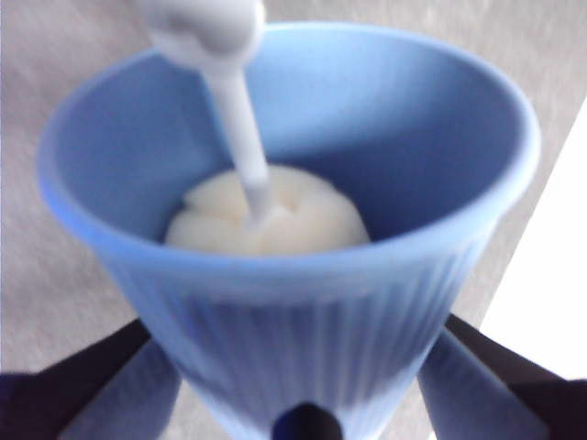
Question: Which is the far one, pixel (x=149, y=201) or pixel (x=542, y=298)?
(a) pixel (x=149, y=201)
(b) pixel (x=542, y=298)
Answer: (b)

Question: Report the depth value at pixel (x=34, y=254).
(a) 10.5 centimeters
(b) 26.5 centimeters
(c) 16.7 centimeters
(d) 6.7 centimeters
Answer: (c)

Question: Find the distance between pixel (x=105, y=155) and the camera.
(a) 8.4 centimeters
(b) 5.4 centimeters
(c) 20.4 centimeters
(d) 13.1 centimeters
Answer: (a)

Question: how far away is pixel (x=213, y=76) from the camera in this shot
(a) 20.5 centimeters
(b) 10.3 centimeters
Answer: (b)

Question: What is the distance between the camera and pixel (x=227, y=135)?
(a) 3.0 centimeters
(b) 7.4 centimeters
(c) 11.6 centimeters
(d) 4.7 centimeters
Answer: (c)

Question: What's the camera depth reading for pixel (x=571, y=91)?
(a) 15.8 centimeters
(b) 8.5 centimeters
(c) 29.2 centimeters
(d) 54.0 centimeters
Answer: (d)

